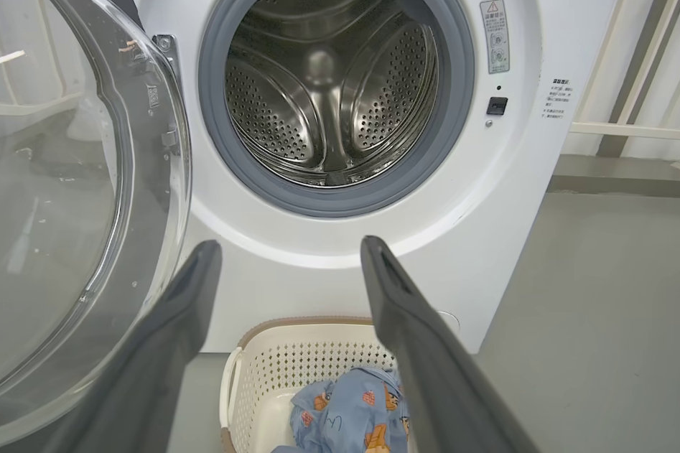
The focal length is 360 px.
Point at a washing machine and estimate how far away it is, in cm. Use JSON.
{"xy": [328, 82], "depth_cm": 72.0}
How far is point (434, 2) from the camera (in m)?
0.372
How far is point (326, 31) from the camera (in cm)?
66.0
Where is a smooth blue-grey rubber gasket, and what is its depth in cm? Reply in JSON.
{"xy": [338, 202], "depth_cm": 48.8}
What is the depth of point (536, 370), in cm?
60.4
